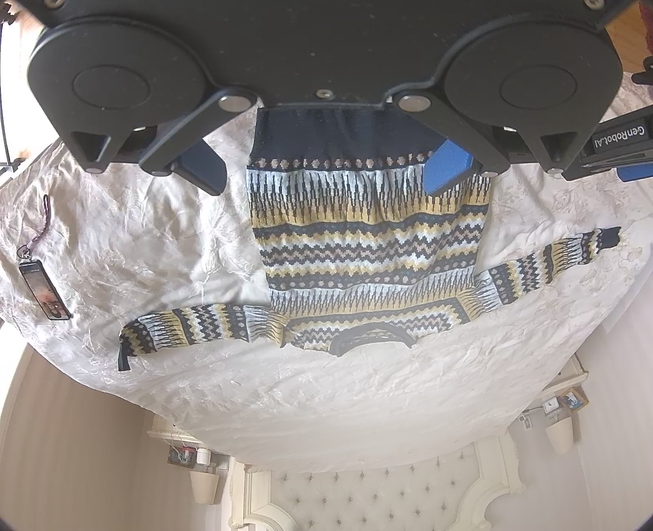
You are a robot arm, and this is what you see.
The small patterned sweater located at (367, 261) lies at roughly 50 centimeters from the camera.
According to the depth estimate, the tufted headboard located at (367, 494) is 143 centimeters from the camera.
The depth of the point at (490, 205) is 43 centimeters.
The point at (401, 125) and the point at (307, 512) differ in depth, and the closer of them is the point at (401, 125).
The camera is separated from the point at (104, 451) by 140 centimeters.
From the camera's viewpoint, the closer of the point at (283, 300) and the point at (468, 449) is the point at (283, 300).
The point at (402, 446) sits 131 centimeters from the camera.
